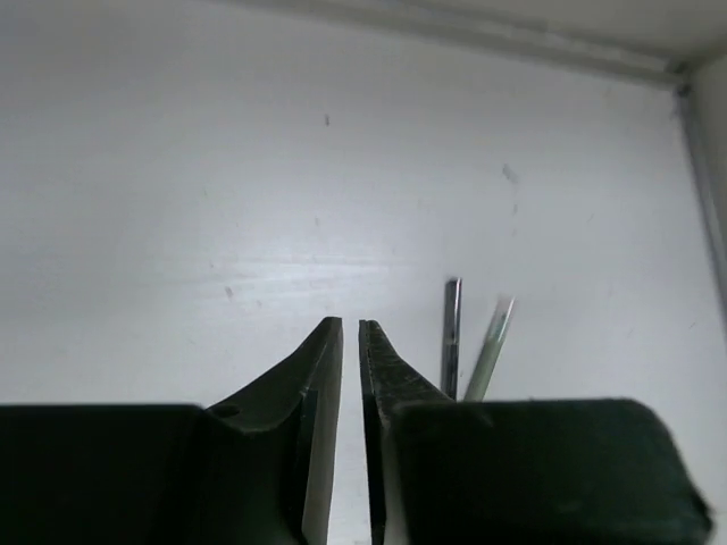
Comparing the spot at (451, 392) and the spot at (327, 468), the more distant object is the spot at (451, 392).
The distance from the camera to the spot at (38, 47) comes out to 26 cm.
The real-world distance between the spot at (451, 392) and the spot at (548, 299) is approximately 13 cm.
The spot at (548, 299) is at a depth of 38 cm.
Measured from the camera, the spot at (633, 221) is 44 cm away.
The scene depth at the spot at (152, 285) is 27 cm.
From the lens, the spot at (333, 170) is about 32 cm away.
